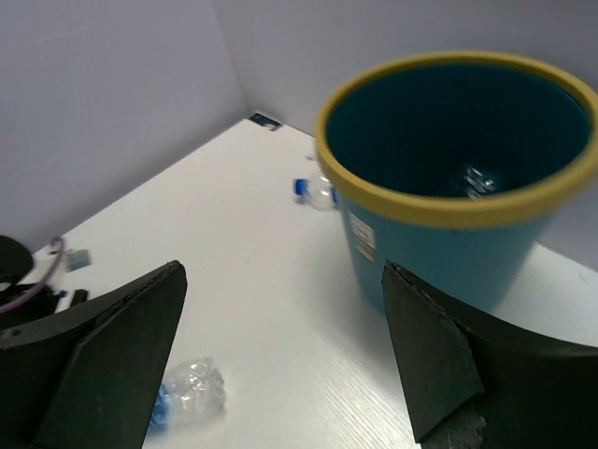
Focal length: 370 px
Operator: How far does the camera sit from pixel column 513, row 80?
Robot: 0.380 m
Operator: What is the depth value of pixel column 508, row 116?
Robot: 0.403 m
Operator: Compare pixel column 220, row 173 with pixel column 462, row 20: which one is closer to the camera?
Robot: pixel column 462, row 20
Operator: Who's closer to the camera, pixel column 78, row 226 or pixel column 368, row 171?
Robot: pixel column 368, row 171
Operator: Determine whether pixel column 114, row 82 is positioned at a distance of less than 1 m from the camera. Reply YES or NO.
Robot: YES
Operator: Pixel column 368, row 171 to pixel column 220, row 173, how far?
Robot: 0.423 m
